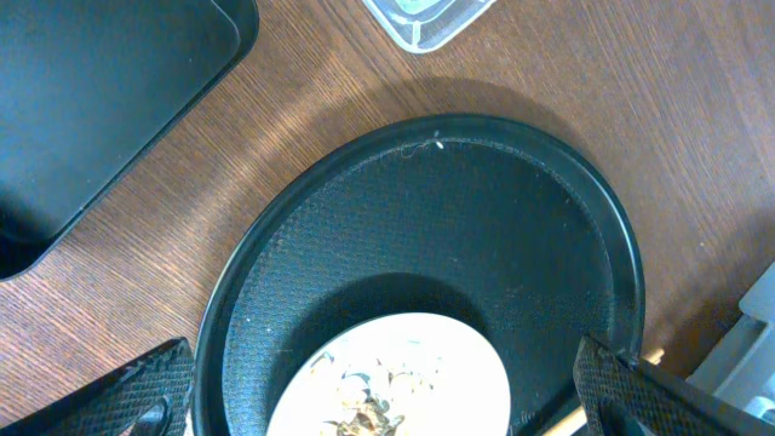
Sideways move to line up with the shallow black rectangular tray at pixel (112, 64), please. Measure in cm. Format: JSON Count left as positive.
Answer:
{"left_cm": 14.8}
gripper cam: up or down to line up with the shallow black rectangular tray? Format: JSON
Answer:
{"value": "up"}
Tool tip moves 11 centimeters along its heading. Still short of the shallow black rectangular tray afterwards? Format: JSON
Answer:
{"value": true}
